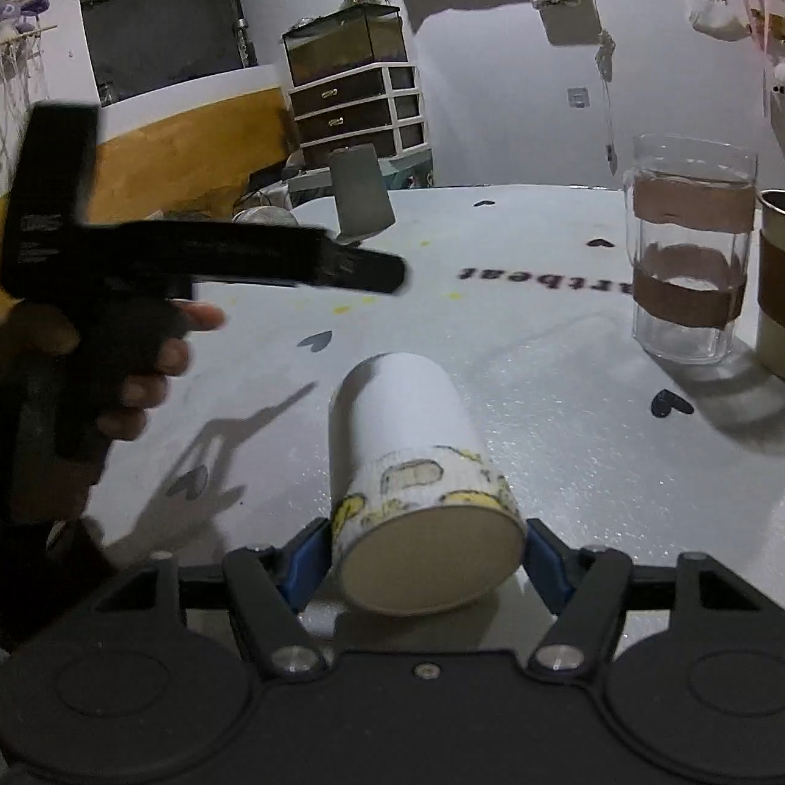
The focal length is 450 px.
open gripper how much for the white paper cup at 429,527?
Something like 2.0 inches.
